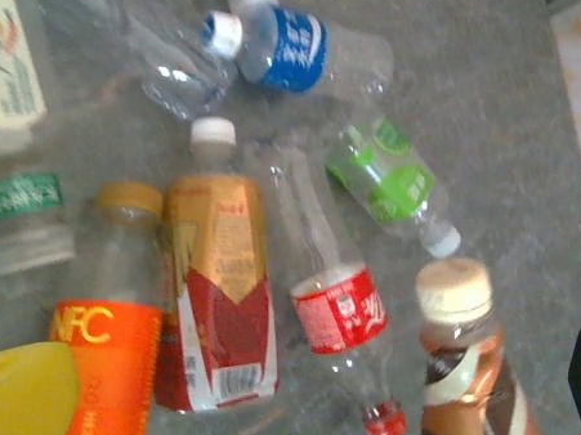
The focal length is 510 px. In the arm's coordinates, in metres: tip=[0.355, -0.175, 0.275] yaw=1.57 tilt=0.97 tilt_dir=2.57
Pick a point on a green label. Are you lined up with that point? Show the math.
Green label: pixel (18, 194)
Where the gripper would land if it went straight down: (46, 340)
Offset right in the image ≈ -0.032 m
Offset up in the image ≈ 0.072 m
Image right, in the arm's axes = (cos(yaw), sin(yaw)) = (cos(1.57), sin(1.57)) = (0.001, 1.000)
Image up, in the arm's axes = (-sin(yaw), cos(yaw)) = (-1.000, 0.001)
Move = offset right · image right + offset up · image up = -0.032 · (0.001, 1.000) + 0.072 · (-1.000, 0.001) = (-0.072, -0.032) m
Goal = tip + move = (0.355, -0.175) + (-0.072, -0.032) = (0.283, -0.207) m
Length of the move = √((-0.072)² + (-0.032)²) = 0.079 m
Lined up (within 0.02 m)? 0.079 ≥ 0.02, so no
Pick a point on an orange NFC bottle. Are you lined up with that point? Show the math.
Orange NFC bottle: pixel (107, 317)
Where the gripper would land if it went straight down: (46, 340)
Offset right in the image ≈ 0.017 m
Offset up in the image ≈ 0.012 m
Image right, in the arm's axes = (cos(yaw), sin(yaw)) = (cos(1.57), sin(1.57)) = (0.001, 1.000)
Image up, in the arm's axes = (-sin(yaw), cos(yaw)) = (-1.000, 0.001)
Move = offset right · image right + offset up · image up = 0.017 · (0.001, 1.000) + 0.012 · (-1.000, 0.001) = (-0.012, 0.017) m
Goal = tip + move = (0.355, -0.175) + (-0.012, 0.017) = (0.343, -0.158) m
Length of the move = √((-0.012)² + 0.017²) = 0.021 m
Lined up (within 0.02 m)? 0.021 ≥ 0.02, so no
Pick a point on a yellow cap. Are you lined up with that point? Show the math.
Yellow cap: pixel (135, 194)
Where the gripper would land if it went straight down: (46, 340)
Offset right in the image ≈ 0.030 m
Offset up in the image ≈ 0.083 m
Image right, in the arm's axes = (cos(yaw), sin(yaw)) = (cos(1.57), sin(1.57)) = (0.001, 1.000)
Image up, in the arm's axes = (-sin(yaw), cos(yaw)) = (-1.000, 0.001)
Move = offset right · image right + offset up · image up = 0.030 · (0.001, 1.000) + 0.083 · (-1.000, 0.001) = (-0.083, 0.030) m
Goal = tip + move = (0.355, -0.175) + (-0.083, 0.030) = (0.272, -0.145) m
Length of the move = √((-0.083)² + 0.030²) = 0.088 m
Lined up (within 0.02 m)? 0.088 ≥ 0.02, so no
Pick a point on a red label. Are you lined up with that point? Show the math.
Red label: pixel (342, 314)
Where the gripper would land if it went straight down: (46, 340)
Offset right in the image ≈ 0.175 m
Offset up in the image ≈ 0.016 m
Image right, in the arm's axes = (cos(yaw), sin(yaw)) = (cos(1.57), sin(1.57)) = (0.001, 1.000)
Image up, in the arm's axes = (-sin(yaw), cos(yaw)) = (-1.000, 0.001)
Move = offset right · image right + offset up · image up = 0.175 · (0.001, 1.000) + 0.016 · (-1.000, 0.001) = (-0.016, 0.175) m
Goal = tip + move = (0.355, -0.175) + (-0.016, 0.175) = (0.339, 0.000) m
Length of the move = √((-0.016)² + 0.175²) = 0.176 m
Lined up (within 0.02 m)? 0.176 ≥ 0.02, so no
